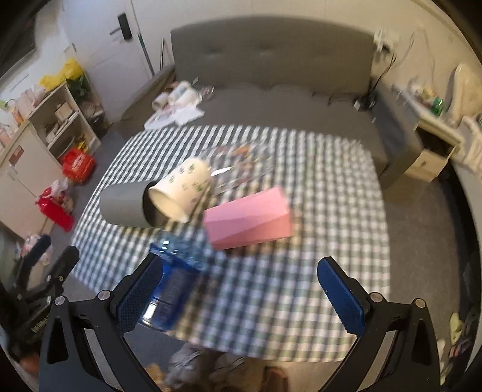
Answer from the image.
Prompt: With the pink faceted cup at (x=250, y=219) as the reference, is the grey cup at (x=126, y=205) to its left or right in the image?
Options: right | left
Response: left

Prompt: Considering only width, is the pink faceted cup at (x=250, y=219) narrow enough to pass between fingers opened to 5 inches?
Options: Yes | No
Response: Yes

